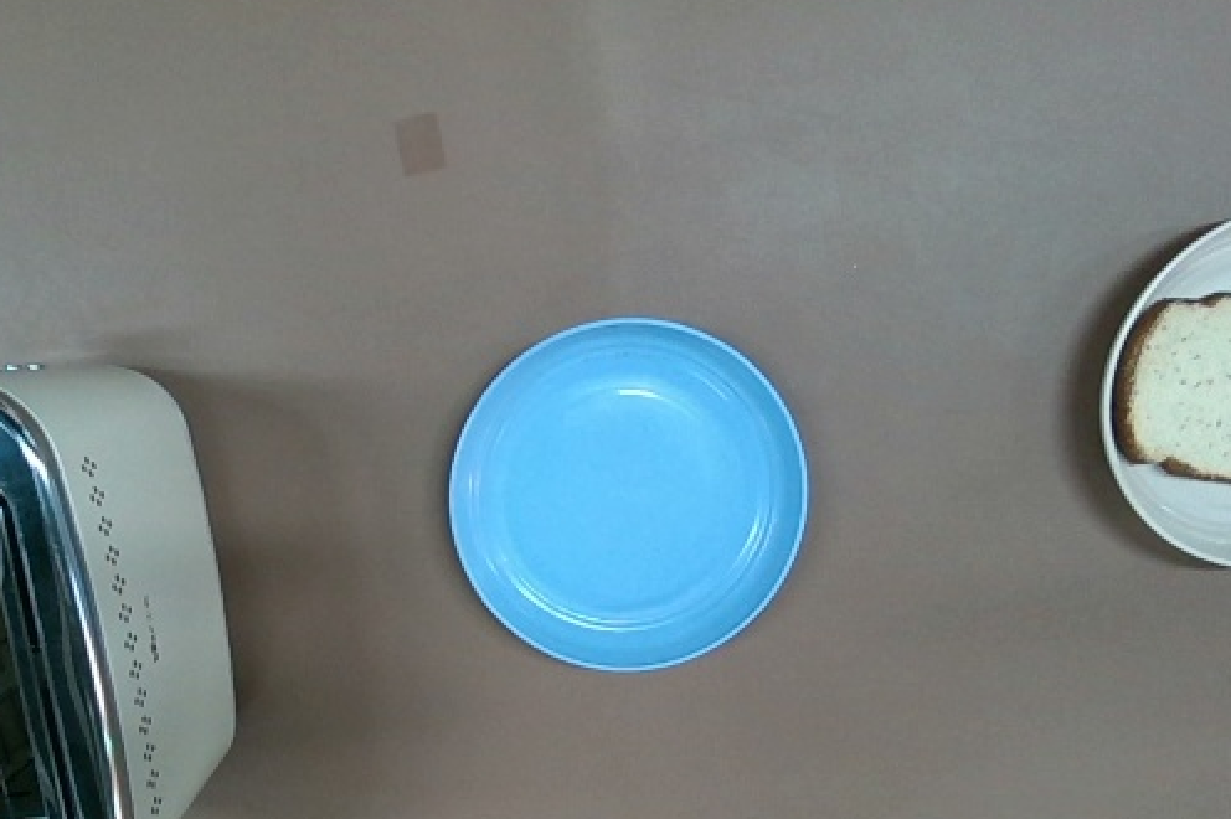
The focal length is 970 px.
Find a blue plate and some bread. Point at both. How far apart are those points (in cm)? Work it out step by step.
Blue plate: at (626, 487), depth ≈ 54.7 cm
Bread: at (1195, 375), depth ≈ 51.9 cm
Gap in the image plane ≈ 31.2 cm
Depth gap = 54.7 - 51.9 = 2.8 cm
Total distance = sqrt(gap in the image plane^2 + depth gap^2) = sqrt(31.2^2 + 2.8^2) = 31.3 cm
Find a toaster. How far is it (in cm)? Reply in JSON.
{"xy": [11, 505], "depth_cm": 38.1}
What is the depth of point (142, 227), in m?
0.54
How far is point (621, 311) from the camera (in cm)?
53.9
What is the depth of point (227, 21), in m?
0.52
